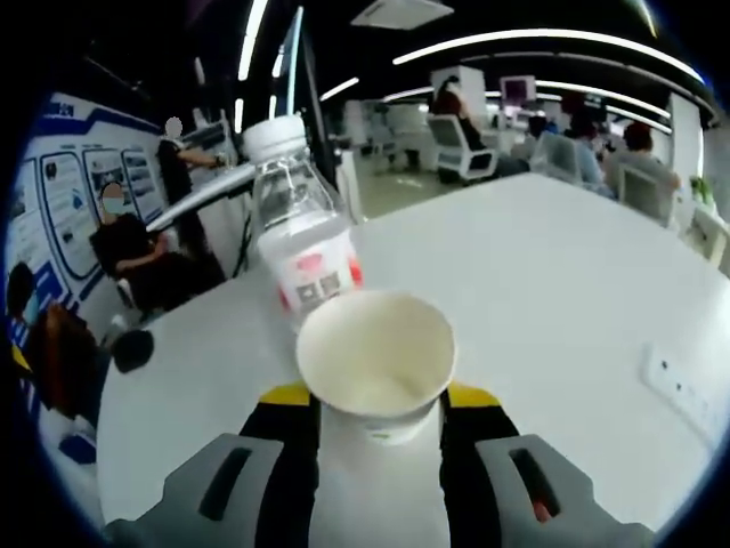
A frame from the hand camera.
Distance of the spot at 386,154 from the lens? Answer: around 4165mm
Find the depth of the spot at 331,343. Answer: around 121mm
Which would the camera see as farther away: the spot at 439,164 or the spot at 470,248? Answer: the spot at 439,164
Estimate how far from the lens the spot at 535,147 is. Answer: around 1626mm
